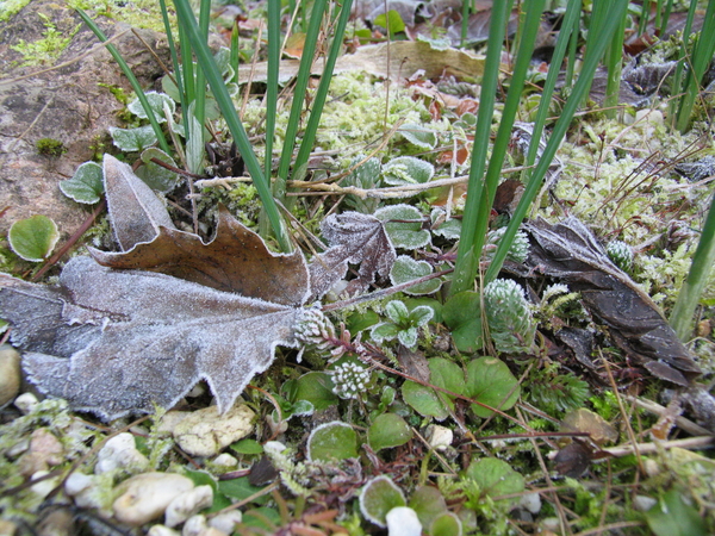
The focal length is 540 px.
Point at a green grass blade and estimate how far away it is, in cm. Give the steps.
Position in the image: (130, 80)
Edge pixels: (78, 7), (169, 151)
Size in the image = sqrt((169 - 78)^2 + (151 - 7)^2) = 170 px
Actual size ≈ 7.0 cm
Distance from the camera = focal length * actual size / size in the image = 540 * 7.0 / 170 = 22.2 cm
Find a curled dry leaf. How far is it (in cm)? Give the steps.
Position in the image: (610, 297)
Edge pixels: (535, 220), (690, 379)
Size in the image = sqrt((690 - 535)^2 + (379 - 220)^2) = 222 px
Actual size ≈ 8.3 cm
Distance from the camera = focal length * actual size / size in the image = 540 * 8.3 / 222 = 20.2 cm
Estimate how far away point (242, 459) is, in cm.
17.6
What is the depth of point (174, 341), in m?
0.185
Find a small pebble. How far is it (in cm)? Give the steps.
Position in the image: (213, 429)
Edge pixels: (176, 441), (254, 417)
Size in the image = sqrt((254 - 176)^2 + (441 - 417)^2) = 82 px
Actual size ≈ 2.6 cm
Distance from the camera = focal length * actual size / size in the image = 540 * 2.6 / 82 = 17.1 cm
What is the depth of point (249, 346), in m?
0.185
